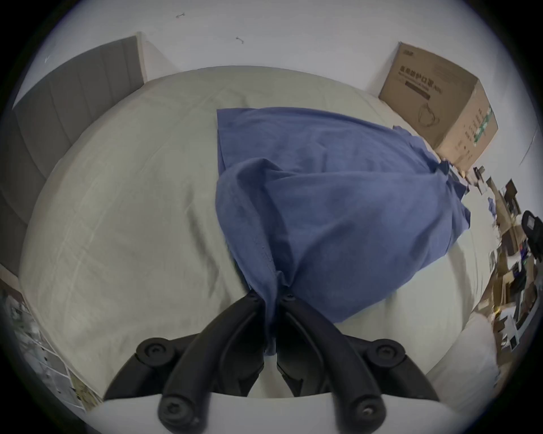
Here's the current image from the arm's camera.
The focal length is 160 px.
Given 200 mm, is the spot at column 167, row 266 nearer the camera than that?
yes

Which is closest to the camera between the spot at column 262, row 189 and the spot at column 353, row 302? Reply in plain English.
Should be the spot at column 353, row 302.

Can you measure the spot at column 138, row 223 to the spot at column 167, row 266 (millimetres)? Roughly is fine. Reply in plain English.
I'd say 61 mm.

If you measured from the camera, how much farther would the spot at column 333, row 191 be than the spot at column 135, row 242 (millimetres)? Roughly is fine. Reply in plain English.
That's about 67 mm.

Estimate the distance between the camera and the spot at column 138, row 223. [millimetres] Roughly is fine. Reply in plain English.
Maybe 127 mm.

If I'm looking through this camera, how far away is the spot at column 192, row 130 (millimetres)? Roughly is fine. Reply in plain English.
About 209 mm.

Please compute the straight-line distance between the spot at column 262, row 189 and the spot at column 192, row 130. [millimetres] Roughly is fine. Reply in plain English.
Roughly 158 mm.

